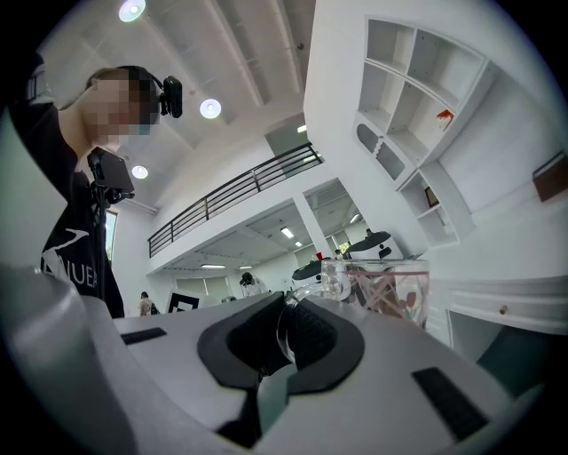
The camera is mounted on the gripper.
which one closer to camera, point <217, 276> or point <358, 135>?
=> Should be point <358, 135>.
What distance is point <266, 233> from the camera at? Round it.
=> I'd say 4.3 meters.
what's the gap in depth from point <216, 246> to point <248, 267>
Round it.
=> Just about 3.2 meters.
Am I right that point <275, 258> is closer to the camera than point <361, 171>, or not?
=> No.
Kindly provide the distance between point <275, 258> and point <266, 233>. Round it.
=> Somewhere around 3.3 meters.
